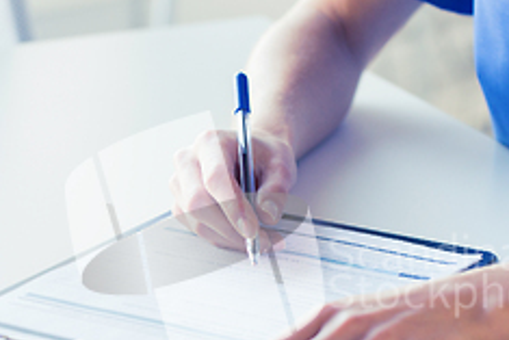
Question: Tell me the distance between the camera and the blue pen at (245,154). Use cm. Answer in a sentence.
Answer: The image puts the blue pen at (245,154) at a depth of 101.0 cm.

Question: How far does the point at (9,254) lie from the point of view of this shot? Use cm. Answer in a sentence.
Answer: The point at (9,254) appears at a camera distance of 98.7 cm.

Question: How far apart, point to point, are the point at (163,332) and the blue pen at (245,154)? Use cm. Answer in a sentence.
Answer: The actual distance between the point at (163,332) and the blue pen at (245,154) is close to 18.4 cm.

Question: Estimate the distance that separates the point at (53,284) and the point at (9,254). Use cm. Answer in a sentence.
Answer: Between the point at (53,284) and the point at (9,254), the distance is 7.2 cm.

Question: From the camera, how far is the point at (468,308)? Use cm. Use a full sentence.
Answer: The camera's distance to the point at (468,308) comes out to 86.8 cm.

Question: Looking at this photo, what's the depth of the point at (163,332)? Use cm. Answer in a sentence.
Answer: From the lens, the point at (163,332) is about 87.1 cm away.

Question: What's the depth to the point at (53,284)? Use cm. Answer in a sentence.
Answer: The camera sees the point at (53,284) at a depth of 93.1 cm.

